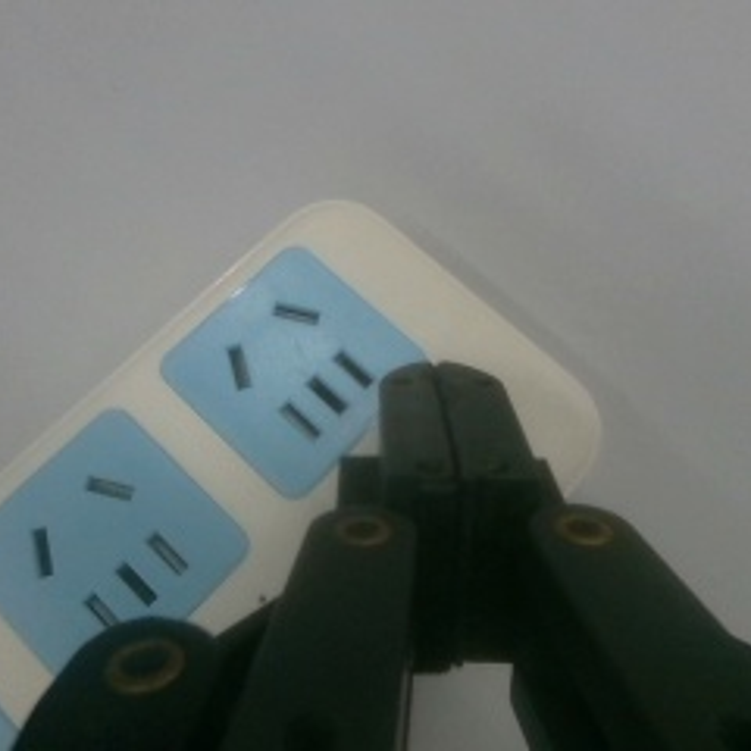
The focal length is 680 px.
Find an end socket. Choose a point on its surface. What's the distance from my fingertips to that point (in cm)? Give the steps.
Where the fingertips would meet: pixel (428, 414), depth ≈ 11.2 cm
End socket: pixel (292, 367), depth ≈ 11.7 cm
Forward = object depth − fingertip depth = 11.7 − 11.2 = 0.5 cm
Right of the fingertips ≈ -2.3 cm
Down from the fingertips ≈ -0.8 cm
Distance = √(forward² + right² + down²) = √(0.5² + (-2.3)² + (-0.8)²) = 2.5 cm
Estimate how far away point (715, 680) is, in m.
0.051
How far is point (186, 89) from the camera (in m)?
0.170
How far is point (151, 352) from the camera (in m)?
0.117
